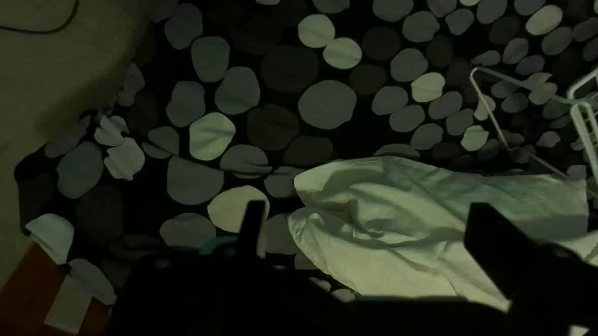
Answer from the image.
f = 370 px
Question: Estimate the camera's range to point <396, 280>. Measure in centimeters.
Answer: 48.7 cm

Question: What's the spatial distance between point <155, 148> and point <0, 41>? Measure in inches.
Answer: 33.5 in

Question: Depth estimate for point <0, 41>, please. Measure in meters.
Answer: 1.028 m

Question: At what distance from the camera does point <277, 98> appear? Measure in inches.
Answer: 21.2 in

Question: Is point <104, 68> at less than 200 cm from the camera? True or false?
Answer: True

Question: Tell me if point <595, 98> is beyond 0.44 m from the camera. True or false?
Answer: True

